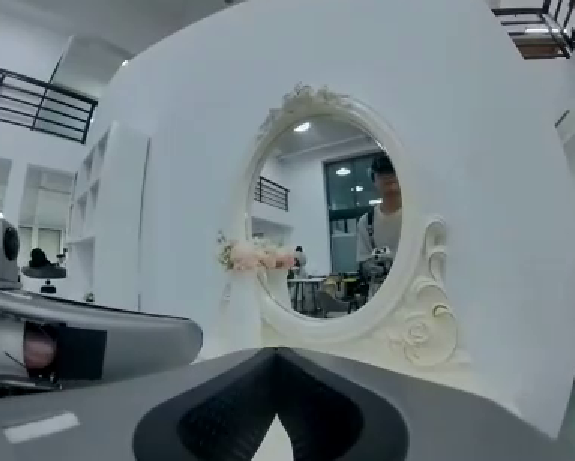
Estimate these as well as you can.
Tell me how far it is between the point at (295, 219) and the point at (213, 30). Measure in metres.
1.233 metres
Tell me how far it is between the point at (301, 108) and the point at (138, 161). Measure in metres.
1.068 metres
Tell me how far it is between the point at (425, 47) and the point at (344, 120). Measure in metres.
0.321 metres
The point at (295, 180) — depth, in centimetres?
69.8 centimetres
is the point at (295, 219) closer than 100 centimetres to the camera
yes
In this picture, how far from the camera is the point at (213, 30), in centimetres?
101.7 centimetres
